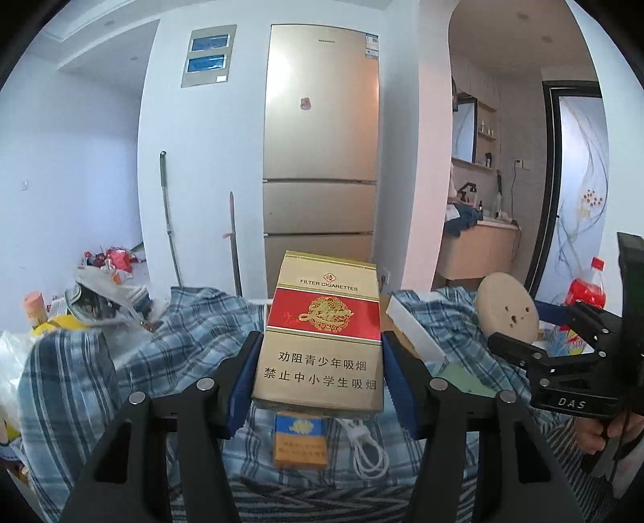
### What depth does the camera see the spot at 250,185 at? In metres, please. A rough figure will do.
Its depth is about 1.46 m.

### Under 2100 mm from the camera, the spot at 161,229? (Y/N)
Y

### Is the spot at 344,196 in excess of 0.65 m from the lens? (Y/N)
Y

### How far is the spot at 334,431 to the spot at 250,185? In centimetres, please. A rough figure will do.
Best guess: 150 cm.

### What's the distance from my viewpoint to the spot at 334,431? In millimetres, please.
233 mm or so.

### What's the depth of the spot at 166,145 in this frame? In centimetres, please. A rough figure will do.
It's about 123 cm away.

